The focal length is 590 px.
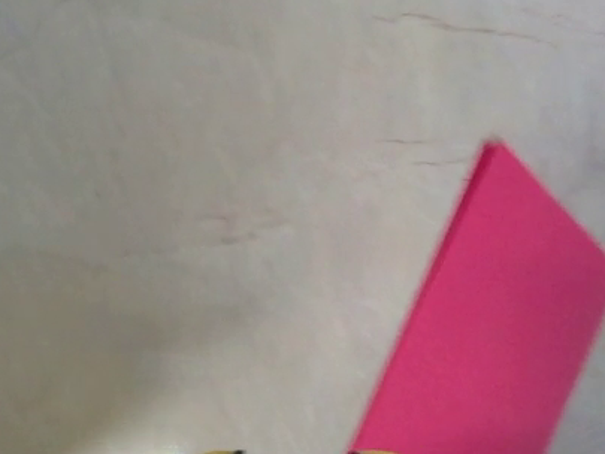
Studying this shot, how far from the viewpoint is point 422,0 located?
0.132 meters

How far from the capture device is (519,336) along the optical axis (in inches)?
7.13

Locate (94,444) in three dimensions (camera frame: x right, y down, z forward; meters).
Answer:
(-0.035, 0.037, 0.097)

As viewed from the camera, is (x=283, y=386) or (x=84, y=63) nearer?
(x=84, y=63)

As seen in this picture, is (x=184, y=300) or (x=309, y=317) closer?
(x=184, y=300)

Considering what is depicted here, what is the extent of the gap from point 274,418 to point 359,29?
8.3cm

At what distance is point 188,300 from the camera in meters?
0.105

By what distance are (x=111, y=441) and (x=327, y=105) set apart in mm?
75

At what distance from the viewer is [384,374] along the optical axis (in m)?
0.143

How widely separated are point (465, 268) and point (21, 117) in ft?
0.377

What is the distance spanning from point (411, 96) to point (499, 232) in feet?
0.175

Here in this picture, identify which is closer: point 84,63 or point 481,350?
point 84,63

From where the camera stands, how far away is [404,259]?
0.463ft

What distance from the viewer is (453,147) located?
14.7 cm

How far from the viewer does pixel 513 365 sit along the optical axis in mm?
182

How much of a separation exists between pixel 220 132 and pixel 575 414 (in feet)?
0.604

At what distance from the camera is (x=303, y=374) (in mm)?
126

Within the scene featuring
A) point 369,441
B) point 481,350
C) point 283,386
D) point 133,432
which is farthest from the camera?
point 481,350

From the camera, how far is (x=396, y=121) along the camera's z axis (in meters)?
0.132

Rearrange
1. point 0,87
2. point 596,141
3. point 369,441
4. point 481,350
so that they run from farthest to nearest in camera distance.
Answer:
1. point 596,141
2. point 481,350
3. point 369,441
4. point 0,87

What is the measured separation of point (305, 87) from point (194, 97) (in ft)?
0.080

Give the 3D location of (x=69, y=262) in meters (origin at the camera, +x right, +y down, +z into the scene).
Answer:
(-0.036, 0.006, 0.091)

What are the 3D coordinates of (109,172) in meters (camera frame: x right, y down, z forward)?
(-0.031, -0.009, 0.093)
